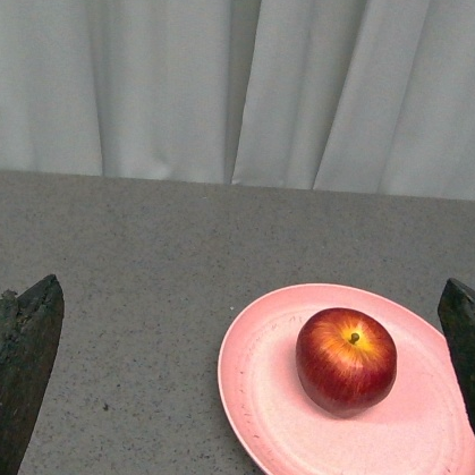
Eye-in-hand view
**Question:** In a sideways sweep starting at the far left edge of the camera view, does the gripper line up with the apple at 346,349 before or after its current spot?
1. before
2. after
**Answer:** 2.

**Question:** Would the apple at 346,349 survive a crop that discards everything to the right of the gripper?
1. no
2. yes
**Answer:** 1.

